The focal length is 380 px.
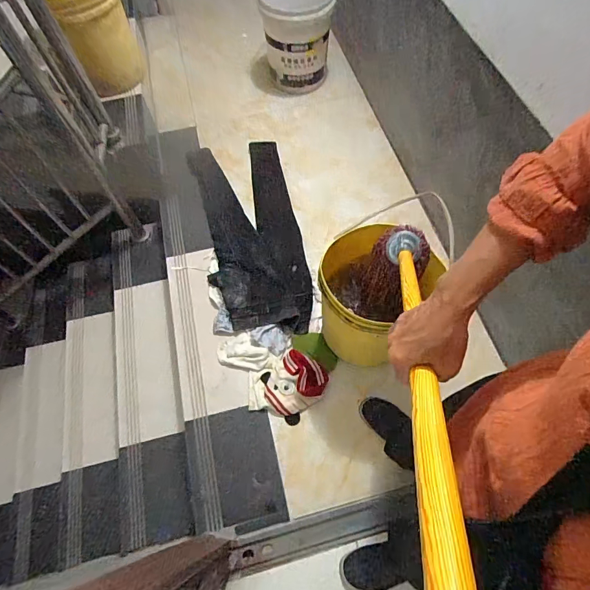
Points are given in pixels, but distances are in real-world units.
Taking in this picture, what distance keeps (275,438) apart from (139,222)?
105.5 cm

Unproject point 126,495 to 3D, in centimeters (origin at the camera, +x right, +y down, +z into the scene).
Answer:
(-55.6, 66.0, 124.5)

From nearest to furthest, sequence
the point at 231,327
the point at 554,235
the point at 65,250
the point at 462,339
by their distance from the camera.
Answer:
1. the point at 554,235
2. the point at 462,339
3. the point at 231,327
4. the point at 65,250

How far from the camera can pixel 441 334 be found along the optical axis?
368 mm

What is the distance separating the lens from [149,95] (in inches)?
63.81

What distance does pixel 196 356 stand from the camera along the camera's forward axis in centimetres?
124.2

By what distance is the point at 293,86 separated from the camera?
5.766 ft

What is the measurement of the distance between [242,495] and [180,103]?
1.600 meters

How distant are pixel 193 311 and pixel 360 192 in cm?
78.6

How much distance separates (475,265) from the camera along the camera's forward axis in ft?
1.164

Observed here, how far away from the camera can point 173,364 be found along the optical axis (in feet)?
4.689

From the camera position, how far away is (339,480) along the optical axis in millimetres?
1045

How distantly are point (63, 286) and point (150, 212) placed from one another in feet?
1.704

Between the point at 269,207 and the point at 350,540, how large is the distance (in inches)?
44.26

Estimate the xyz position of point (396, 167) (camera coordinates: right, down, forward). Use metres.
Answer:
(0.412, -0.517, 1.526)

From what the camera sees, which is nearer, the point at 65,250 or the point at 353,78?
the point at 65,250

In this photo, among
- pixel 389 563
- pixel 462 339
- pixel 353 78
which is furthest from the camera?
pixel 353 78

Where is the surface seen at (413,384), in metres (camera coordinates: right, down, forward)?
(0.116, 0.088, 0.369)

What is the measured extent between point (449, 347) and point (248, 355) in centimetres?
89.9

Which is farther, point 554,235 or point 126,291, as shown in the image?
point 126,291

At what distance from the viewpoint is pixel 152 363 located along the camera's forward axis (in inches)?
55.48

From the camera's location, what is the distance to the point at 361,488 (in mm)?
1038

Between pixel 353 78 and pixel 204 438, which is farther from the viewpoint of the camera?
pixel 353 78
